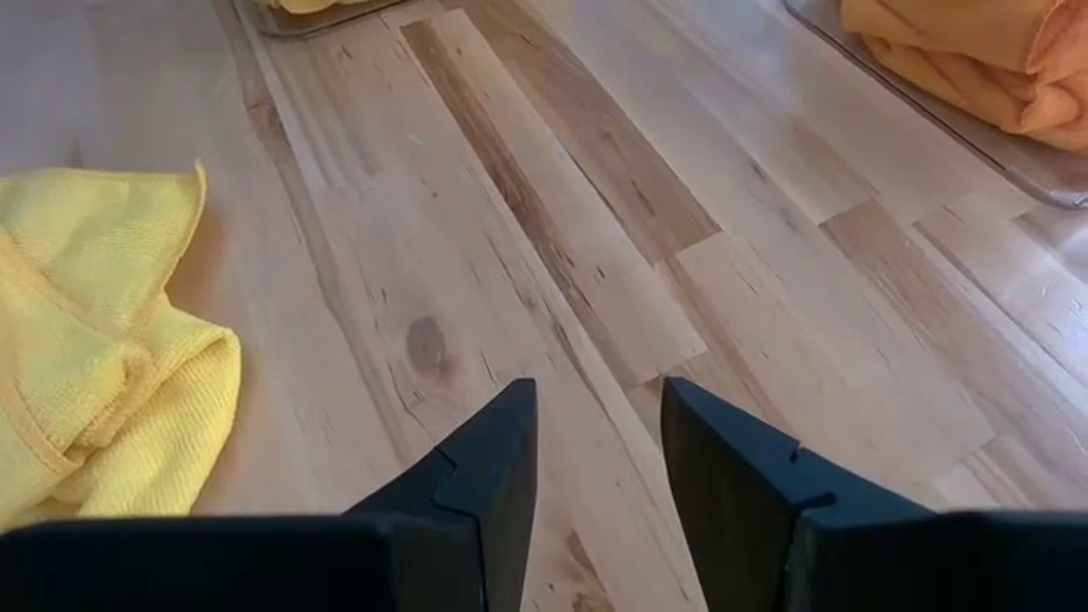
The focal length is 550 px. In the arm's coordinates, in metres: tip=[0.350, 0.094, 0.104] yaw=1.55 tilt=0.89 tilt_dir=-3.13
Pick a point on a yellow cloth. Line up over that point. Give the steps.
Yellow cloth: pixel (119, 368)
Going straight down, the gripper lands at: (593, 511)
Offset right in the picture ≈ -0.174 m
Offset up in the picture ≈ 0.043 m
Picture right, in the arm's axes = (cos(yaw), sin(yaw)) = (cos(1.55), sin(1.55)) = (0.021, 1.000)
Picture up, in the arm's axes = (-sin(yaw), cos(yaw)) = (-1.000, 0.021)
Move = offset right × picture right + offset up × picture up = -0.174 × (0.021, 1.000) + 0.043 × (-1.000, 0.021) = (-0.047, -0.173) m
New position = tip + move = (0.350, 0.094) + (-0.047, -0.173) = (0.303, -0.079) m
Length of the move = √((-0.047)² + (-0.173)²) = 0.179 m
Already lined up (within 0.02 m)? 0.179 ≥ 0.02, so no
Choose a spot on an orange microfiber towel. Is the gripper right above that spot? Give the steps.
Orange microfiber towel: pixel (991, 53)
Going straight down, the gripper lands at: (593, 511)
Offset right in the picture ≈ 0.206 m
Offset up in the picture ≈ 0.211 m
Picture right, in the arm's axes = (cos(yaw), sin(yaw)) = (cos(1.55), sin(1.55)) = (0.021, 1.000)
Picture up, in the arm's axes = (-sin(yaw), cos(yaw)) = (-1.000, 0.021)
Move = offset right × picture right + offset up × picture up = 0.206 × (0.021, 1.000) + 0.211 × (-1.000, 0.021) = (-0.207, 0.210) m
New position = tip + move = (0.350, 0.094) + (-0.207, 0.210) = (0.143, 0.304) m
Length of the move = √((-0.207)² + 0.210²) = 0.295 m
Lined up (within 0.02 m)? 0.295 ≥ 0.02, so no
